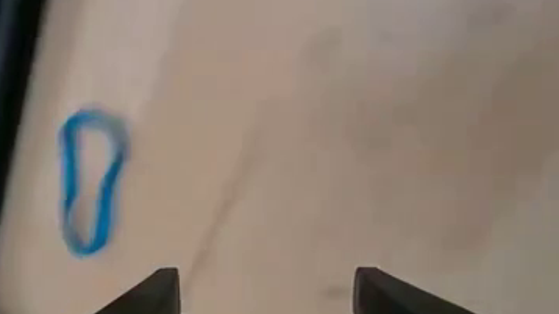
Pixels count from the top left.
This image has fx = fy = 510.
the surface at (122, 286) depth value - 9 in.
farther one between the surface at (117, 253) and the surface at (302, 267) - The surface at (117, 253).
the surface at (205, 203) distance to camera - 8 in.
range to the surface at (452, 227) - 7 in.
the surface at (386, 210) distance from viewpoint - 7 in.
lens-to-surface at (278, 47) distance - 8 in.
